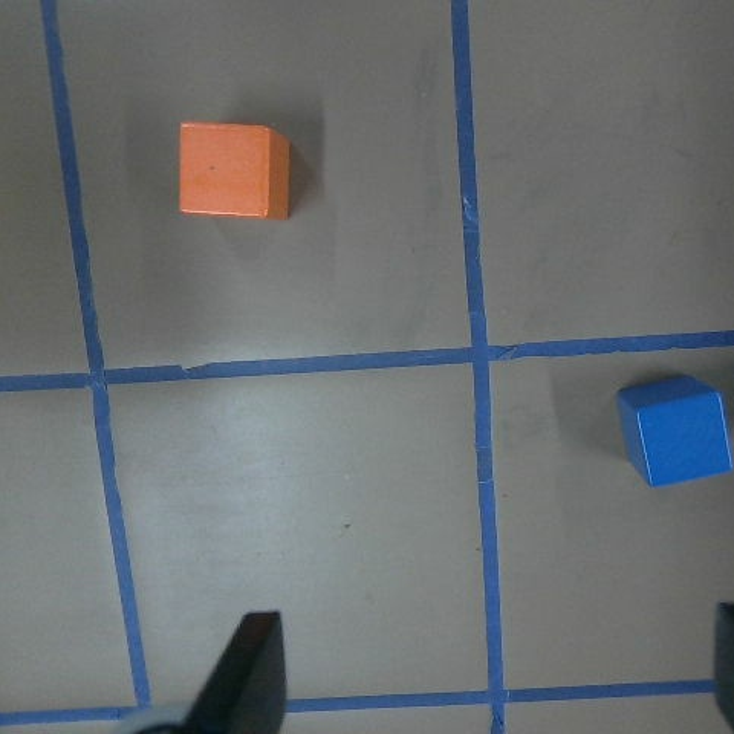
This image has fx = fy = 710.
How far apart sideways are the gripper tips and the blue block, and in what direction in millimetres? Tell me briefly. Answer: Probably 119mm to the right.
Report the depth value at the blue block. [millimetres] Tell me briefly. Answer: That's 403mm.
